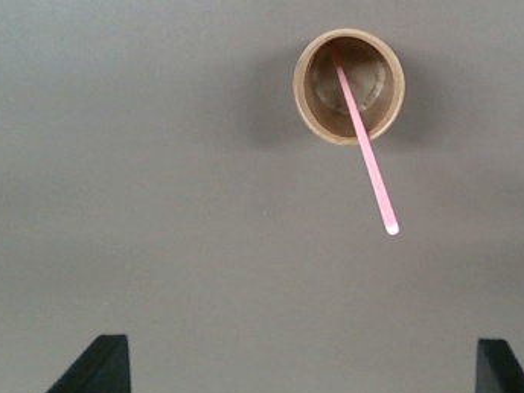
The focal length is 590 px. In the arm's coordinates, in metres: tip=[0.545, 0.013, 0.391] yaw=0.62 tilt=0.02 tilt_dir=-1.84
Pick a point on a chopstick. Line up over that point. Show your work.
Chopstick: pixel (369, 159)
Where the gripper would land: (338, 146)
Gap right in the image ≈ 0.024 m
Gap up in the image ≈ 0.015 m (measured parallel to the ground, though from here the point appears below the landing spot)
Image right, in the arm's axes = (cos(yaw), sin(yaw)) = (cos(0.62), sin(0.62)) = (0.814, 0.581)
Image up, in the arm's axes = (-sin(yaw), cos(yaw)) = (-0.581, 0.814)
Move = gap right × image right + gap up × image up = 0.024 × (0.814, 0.581) + 0.015 × (-0.581, 0.814) = (0.011, 0.026) m
Target = tip + move = (0.545, 0.013) + (0.011, 0.026) = (0.556, 0.039) m
Distance to move = √(0.011² + 0.026²) = 0.028 m
Already lined up (within 0.02 m)? 0.028 ≥ 0.02, so no
